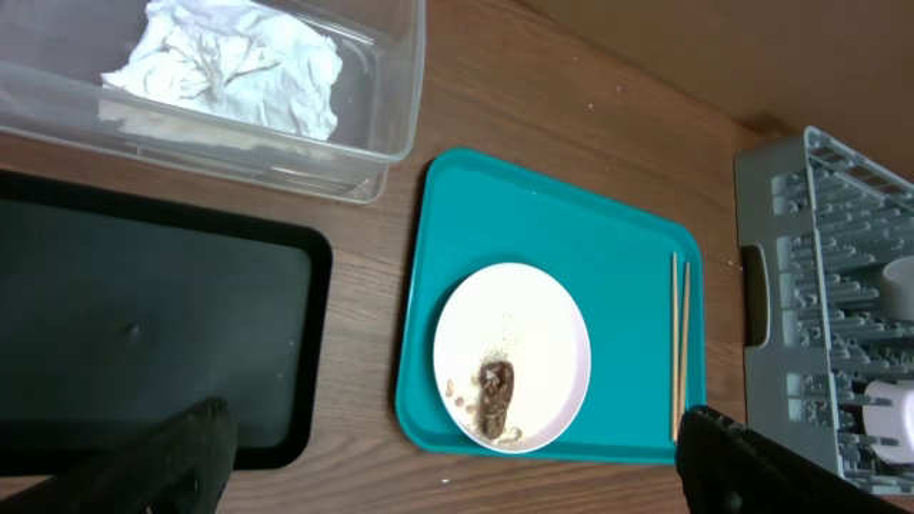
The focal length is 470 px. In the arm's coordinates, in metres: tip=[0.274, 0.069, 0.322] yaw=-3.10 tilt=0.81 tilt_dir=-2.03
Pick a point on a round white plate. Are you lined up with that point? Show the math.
Round white plate: at (509, 311)
Spot straight below the gripper: (278, 379)
Error right in the image: about 0.218 m
Error up in the image: about 0.068 m
Image right, in the arm's axes = (cos(yaw), sin(yaw)) = (cos(-3.10), sin(-3.10)) = (-0.999, -0.042)
Image up, in the arm's axes = (-sin(yaw), cos(yaw)) = (0.042, -0.999)
Move = error right * image right + error up * image up = 0.218 * (-0.999, -0.042) + 0.068 * (0.042, -0.999) = (-0.215, -0.077) m
New position = tip + move = (0.274, 0.069) + (-0.215, -0.077) = (0.059, -0.008) m
Length of the move = sqrt((-0.215)^2 + (-0.077)^2) = 0.228 m
Lined up (within 0.02 m)? 0.228 >= 0.02, so no
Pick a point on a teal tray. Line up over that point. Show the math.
Teal tray: at (503, 214)
Spot straight below the gripper: (278, 379)
Error right in the image: about 0.218 m
Error up in the image: about 0.176 m
Image right, in the arm's axes = (cos(yaw), sin(yaw)) = (cos(-3.10), sin(-3.10)) = (-0.999, -0.042)
Image up, in the arm's axes = (-sin(yaw), cos(yaw)) = (0.042, -0.999)
Move = error right * image right + error up * image up = 0.218 * (-0.999, -0.042) + 0.176 * (0.042, -0.999) = (-0.210, -0.185) m
New position = tip + move = (0.274, 0.069) + (-0.210, -0.185) = (0.064, -0.116) m
Length of the move = sqrt((-0.210)^2 + (-0.185)^2) = 0.280 m
Lined up before the move (within 0.02 m)? 0.280 >= 0.02, so no
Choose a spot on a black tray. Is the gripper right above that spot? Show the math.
Black tray: at (163, 294)
Spot straight below the gripper: (278, 379)
Error right in the image: about -0.090 m
Error up in the image: about 0.064 m
Image right, in the arm's axes = (cos(yaw), sin(yaw)) = (cos(-3.10), sin(-3.10)) = (-0.999, -0.042)
Image up, in the arm's axes = (-sin(yaw), cos(yaw)) = (0.042, -0.999)
Move = error right * image right + error up * image up = -0.090 * (-0.999, -0.042) + 0.064 * (0.042, -0.999) = (0.093, -0.060) m
New position = tip + move = (0.274, 0.069) + (0.093, -0.060) = (0.367, 0.009) m
Length of the move = sqrt(0.093^2 + (-0.060)^2) = 0.111 m
Lined up (within 0.02 m)? 0.111 >= 0.02, so no
